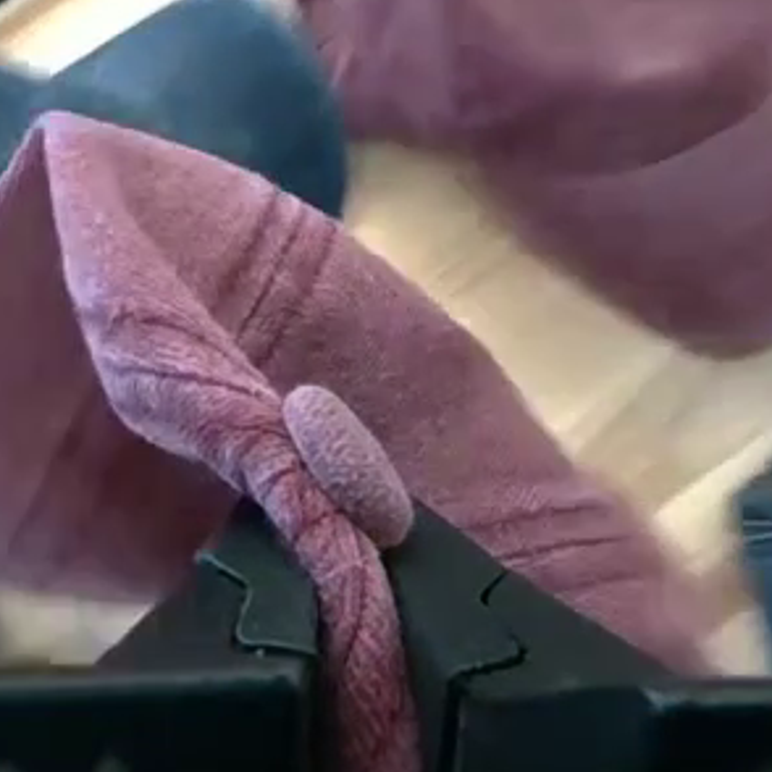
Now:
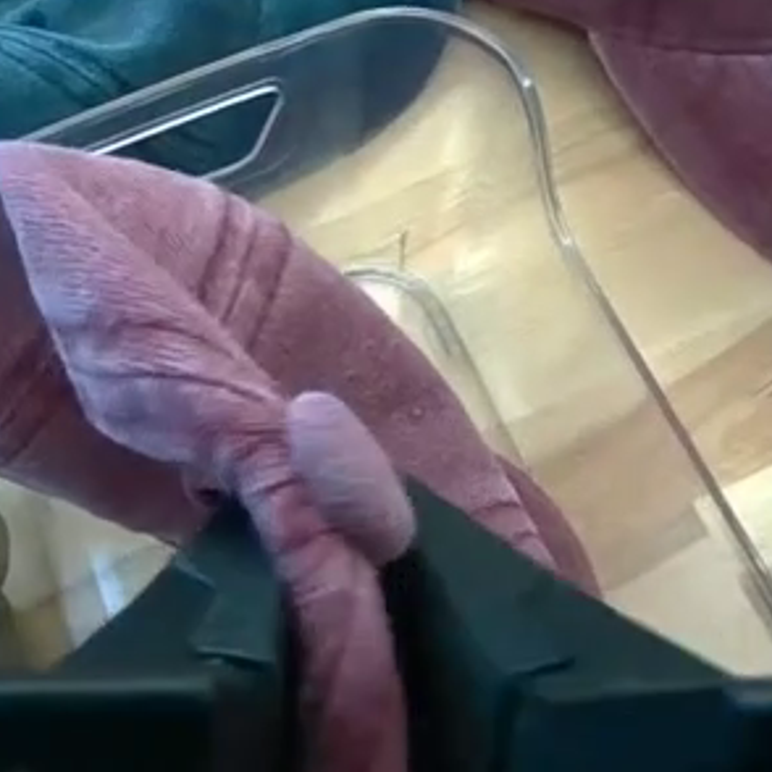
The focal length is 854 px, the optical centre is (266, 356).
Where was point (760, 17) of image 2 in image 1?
[589, 152]
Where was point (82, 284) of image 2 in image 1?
moved
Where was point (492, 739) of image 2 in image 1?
on the gripper
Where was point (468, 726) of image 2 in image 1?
on the gripper
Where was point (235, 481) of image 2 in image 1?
on the gripper
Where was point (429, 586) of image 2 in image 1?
on the gripper
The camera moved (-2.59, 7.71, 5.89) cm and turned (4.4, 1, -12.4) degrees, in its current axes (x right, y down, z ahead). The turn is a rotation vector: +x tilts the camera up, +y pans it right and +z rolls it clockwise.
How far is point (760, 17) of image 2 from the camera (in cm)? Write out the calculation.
In image 1: (589, 152)
Lens distortion: small
Without the rotation = (589, 152) rotated by (-4.4, -1, 12.4) degrees = (597, 291)
Shift in y = 291 − 17 = 274 px
Pixels from centre = 291 − 356 = -65 px
Depth = (focal length × move down − pixels from centre × move ahead) / shift = (854 × 7.71 − (-65) × 5.89) / 274 = (6584.34 − (-382.85)) / 274 = 6967.19 / 274 = 25.4 cm
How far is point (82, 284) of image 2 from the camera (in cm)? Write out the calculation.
In image 1: it moved, so can't triangulate
Estimated depth ≈ 9.1 cm
